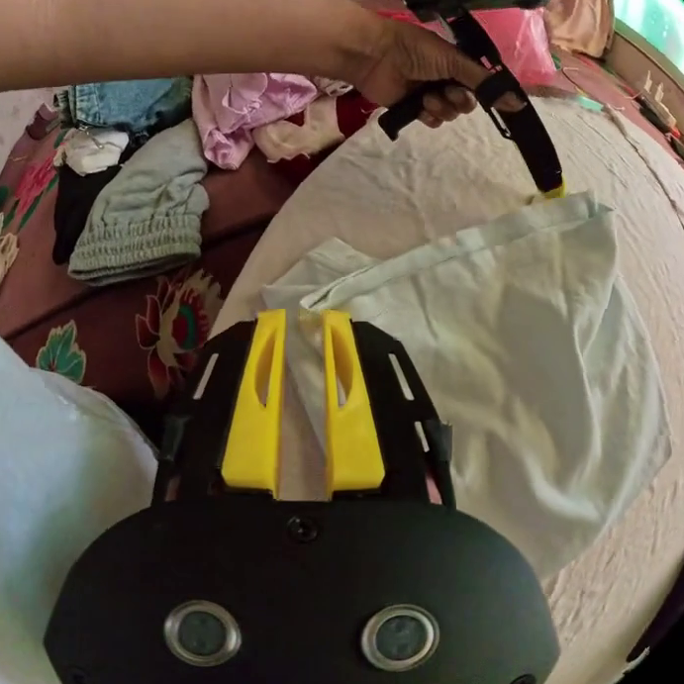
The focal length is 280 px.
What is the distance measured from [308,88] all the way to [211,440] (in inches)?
18.81

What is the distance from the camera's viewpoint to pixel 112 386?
0.28 m

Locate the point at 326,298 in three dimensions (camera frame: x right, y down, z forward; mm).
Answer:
(-10, -29, 184)

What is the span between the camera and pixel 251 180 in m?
0.34

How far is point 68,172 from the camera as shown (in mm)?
257

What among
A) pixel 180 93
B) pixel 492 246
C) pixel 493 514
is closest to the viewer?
pixel 493 514

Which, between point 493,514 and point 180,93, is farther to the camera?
point 180,93

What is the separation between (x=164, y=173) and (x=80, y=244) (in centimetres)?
15.5

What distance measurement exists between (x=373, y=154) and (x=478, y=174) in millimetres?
106

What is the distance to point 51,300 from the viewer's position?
328 mm

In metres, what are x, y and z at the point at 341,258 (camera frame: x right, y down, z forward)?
(0.000, -0.061, 0.199)

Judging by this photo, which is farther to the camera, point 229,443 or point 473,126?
point 473,126

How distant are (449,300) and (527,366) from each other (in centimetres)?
7.5

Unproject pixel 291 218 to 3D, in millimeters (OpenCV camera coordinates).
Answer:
(-42, -109, 227)

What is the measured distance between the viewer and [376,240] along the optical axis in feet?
0.71

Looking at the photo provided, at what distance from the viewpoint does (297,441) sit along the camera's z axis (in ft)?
0.60

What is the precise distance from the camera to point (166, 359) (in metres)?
0.28

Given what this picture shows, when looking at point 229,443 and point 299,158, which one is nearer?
point 229,443

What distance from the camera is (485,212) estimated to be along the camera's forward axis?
0.22 m

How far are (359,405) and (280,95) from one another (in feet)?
1.50

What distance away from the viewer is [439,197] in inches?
8.76

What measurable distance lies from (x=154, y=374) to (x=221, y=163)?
0.32 metres

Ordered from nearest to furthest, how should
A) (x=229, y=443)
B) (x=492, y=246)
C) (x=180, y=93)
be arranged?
1. (x=229, y=443)
2. (x=492, y=246)
3. (x=180, y=93)
